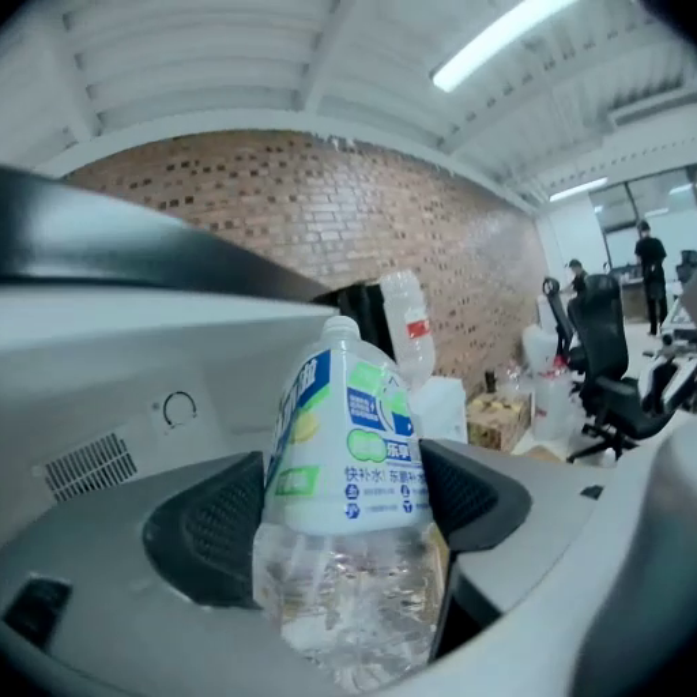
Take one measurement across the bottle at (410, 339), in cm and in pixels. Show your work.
True size ~ 45.1 cm
Edges: (397, 271), (420, 385)
Size in pixels = sqrt((420 - 397)**2 + (385 - 271)**2) = 116 px
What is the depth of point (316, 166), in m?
1.02
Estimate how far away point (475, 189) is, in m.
1.82
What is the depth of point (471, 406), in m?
1.50
